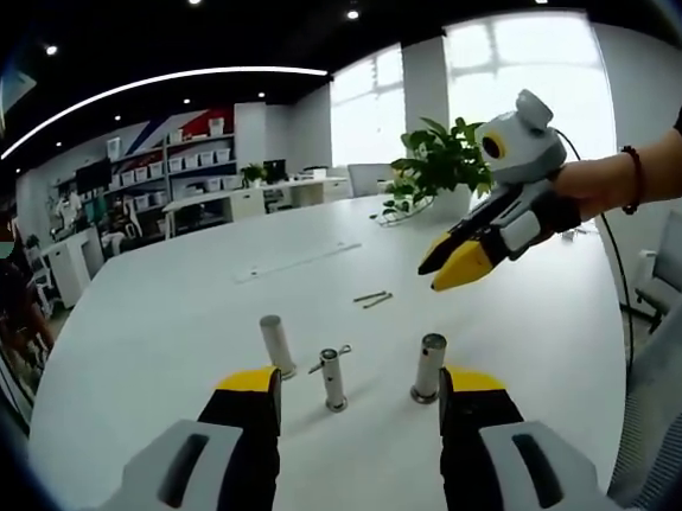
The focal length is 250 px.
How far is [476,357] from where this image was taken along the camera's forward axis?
22.5 centimetres

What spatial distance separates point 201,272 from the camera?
0.495 m

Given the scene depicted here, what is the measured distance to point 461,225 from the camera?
215 millimetres

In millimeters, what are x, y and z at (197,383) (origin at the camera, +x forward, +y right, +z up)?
(210, -154, -134)

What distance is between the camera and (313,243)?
63.1 cm

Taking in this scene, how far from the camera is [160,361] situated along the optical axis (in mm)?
235

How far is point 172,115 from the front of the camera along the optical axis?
151.72 inches

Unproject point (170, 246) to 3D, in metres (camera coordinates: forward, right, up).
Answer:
(0.735, -0.600, 0.036)

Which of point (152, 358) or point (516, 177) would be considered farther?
point (152, 358)

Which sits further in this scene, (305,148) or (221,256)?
(305,148)

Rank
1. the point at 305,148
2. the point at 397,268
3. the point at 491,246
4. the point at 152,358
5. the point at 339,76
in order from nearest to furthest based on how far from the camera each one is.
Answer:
the point at 491,246, the point at 152,358, the point at 397,268, the point at 339,76, the point at 305,148

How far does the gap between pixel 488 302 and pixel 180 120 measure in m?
5.979

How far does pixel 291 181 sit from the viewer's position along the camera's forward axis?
3.467 metres

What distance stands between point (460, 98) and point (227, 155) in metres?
4.480

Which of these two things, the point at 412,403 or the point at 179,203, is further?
the point at 179,203

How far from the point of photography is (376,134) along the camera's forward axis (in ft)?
11.285

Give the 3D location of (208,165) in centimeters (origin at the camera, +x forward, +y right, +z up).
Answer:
(441.5, -273.7, 184.7)

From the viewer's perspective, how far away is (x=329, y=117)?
14.227 feet

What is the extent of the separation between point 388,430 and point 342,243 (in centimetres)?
48.0

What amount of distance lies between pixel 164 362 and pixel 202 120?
5.782 metres

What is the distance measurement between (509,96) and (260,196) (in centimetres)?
303.5

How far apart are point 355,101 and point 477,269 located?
432.4cm

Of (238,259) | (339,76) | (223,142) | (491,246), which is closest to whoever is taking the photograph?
(491,246)
